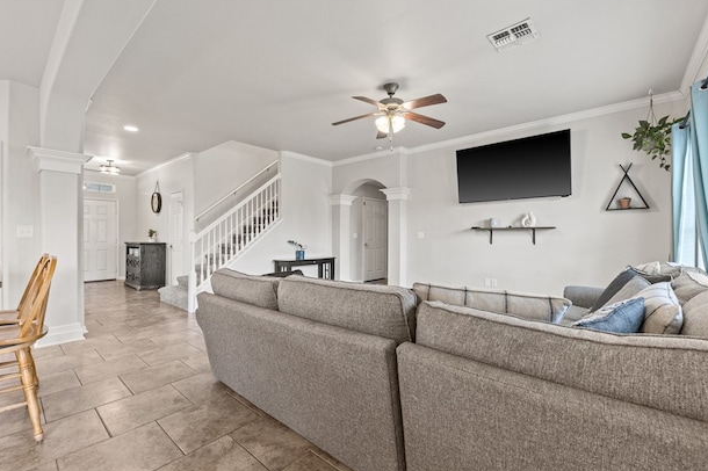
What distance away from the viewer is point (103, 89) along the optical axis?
351cm

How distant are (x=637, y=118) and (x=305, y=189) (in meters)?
5.02

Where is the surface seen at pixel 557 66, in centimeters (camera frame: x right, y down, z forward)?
(191, -159, 312)

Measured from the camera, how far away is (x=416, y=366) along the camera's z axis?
1137 millimetres

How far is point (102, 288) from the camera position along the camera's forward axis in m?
6.59

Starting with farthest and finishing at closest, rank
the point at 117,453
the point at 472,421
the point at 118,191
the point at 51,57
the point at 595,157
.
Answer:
the point at 118,191
the point at 595,157
the point at 51,57
the point at 117,453
the point at 472,421

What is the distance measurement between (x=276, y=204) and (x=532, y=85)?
4.36 metres

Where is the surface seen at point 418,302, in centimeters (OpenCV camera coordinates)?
(28, 29, 141)

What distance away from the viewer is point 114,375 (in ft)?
8.16

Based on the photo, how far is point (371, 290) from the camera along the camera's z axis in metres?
1.43

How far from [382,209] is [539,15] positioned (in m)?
6.17

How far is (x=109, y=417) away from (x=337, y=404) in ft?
4.96

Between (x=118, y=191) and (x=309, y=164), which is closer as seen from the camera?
(x=309, y=164)

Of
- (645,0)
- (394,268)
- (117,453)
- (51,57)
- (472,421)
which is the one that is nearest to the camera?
(472,421)

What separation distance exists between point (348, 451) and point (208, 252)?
4.12 metres

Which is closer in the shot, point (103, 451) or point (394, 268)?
point (103, 451)

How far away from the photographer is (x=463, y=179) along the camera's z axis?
513 centimetres

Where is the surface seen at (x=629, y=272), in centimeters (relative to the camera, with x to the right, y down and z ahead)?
(207, 28, 249)

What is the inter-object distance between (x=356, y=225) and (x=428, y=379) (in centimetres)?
666

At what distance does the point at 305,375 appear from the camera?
1541mm

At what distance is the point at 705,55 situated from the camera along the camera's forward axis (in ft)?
9.04

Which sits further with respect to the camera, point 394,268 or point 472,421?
point 394,268

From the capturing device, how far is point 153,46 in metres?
2.69
